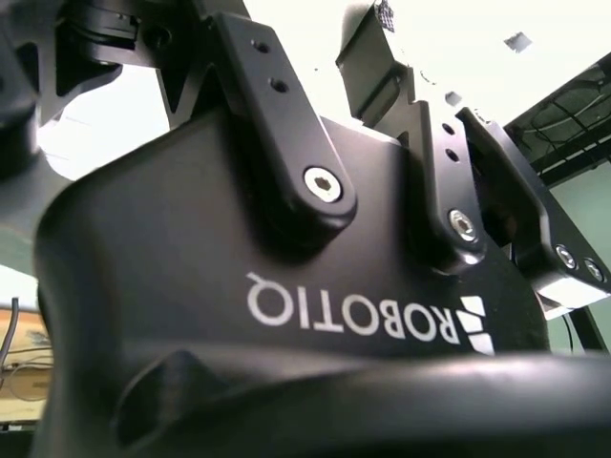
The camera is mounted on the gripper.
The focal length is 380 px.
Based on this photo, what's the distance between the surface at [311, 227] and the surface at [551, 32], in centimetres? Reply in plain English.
The Euclidean distance from the surface at [311, 227] to the surface at [551, 32] measures 16.9 centimetres.

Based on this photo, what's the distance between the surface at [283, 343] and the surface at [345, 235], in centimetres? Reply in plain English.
The Euclidean distance from the surface at [283, 343] to the surface at [345, 235] measures 2.8 centimetres.

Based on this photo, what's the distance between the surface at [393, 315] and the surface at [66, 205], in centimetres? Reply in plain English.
The Euclidean distance from the surface at [393, 315] to the surface at [66, 205] measures 6.2 centimetres.

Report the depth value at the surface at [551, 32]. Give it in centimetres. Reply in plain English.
From the lens, the surface at [551, 32] is about 16.6 centimetres away.

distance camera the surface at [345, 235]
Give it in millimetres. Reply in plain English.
The estimated depth of the surface at [345, 235] from the camera is 80 millimetres.

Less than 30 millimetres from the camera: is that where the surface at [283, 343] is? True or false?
False.

